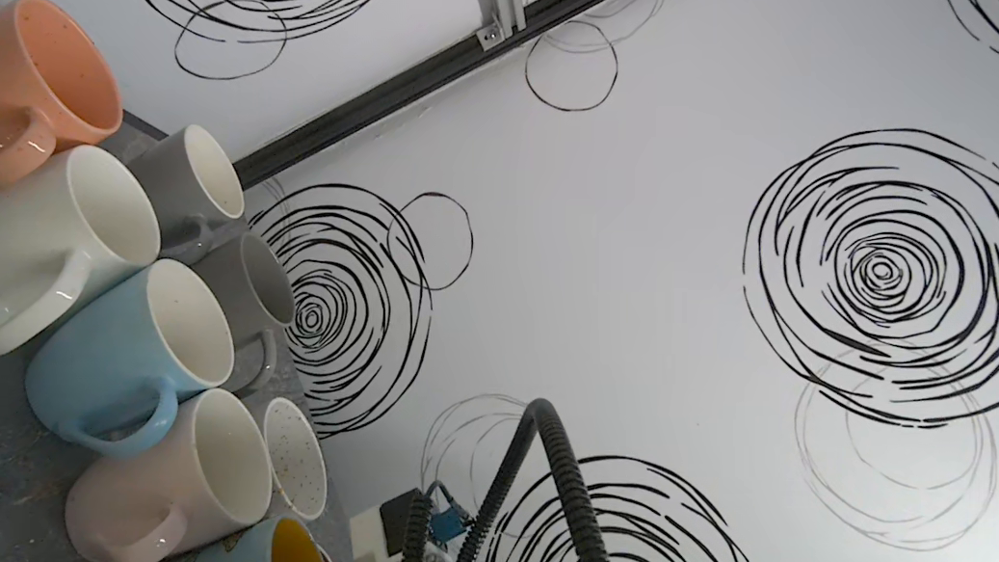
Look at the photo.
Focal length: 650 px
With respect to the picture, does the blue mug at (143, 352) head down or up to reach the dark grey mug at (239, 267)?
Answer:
up
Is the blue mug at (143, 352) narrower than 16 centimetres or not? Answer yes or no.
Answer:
yes
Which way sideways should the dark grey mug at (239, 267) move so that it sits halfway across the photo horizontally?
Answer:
right
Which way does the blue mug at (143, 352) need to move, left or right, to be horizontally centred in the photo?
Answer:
right
